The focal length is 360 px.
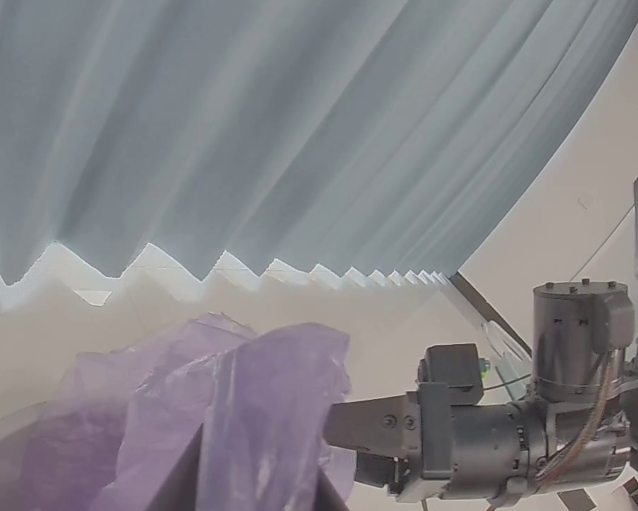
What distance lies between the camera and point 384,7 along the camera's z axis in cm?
51.0

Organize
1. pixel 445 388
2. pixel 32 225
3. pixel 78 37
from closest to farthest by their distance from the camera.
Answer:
1. pixel 445 388
2. pixel 78 37
3. pixel 32 225

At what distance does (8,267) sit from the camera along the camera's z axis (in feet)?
1.280

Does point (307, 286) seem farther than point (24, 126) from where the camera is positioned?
Yes

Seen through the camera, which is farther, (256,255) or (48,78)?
(256,255)

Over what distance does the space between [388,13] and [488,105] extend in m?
0.601

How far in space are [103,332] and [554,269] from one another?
7.333ft

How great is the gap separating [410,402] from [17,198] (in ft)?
1.546

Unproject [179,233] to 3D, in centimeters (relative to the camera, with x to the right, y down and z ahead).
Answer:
(-27.0, -4.1, 66.9)

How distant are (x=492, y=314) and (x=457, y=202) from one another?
1.085 m

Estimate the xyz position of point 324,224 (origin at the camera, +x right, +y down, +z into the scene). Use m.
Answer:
(0.015, -0.078, 0.937)

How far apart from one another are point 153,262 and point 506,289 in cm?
204.5

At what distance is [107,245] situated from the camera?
52.1cm

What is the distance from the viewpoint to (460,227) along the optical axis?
1.665 metres

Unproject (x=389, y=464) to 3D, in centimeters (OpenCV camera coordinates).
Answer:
(4.0, 11.0, 18.1)

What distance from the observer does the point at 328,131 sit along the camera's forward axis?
28.22 inches

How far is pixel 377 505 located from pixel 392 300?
901 mm

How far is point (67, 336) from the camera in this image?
1.500 feet

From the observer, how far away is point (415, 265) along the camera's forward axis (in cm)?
168.4

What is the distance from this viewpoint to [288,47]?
0.523 metres

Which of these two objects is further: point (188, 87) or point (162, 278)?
point (162, 278)

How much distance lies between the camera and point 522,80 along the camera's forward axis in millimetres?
1012

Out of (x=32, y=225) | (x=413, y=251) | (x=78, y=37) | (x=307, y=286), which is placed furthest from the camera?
(x=413, y=251)
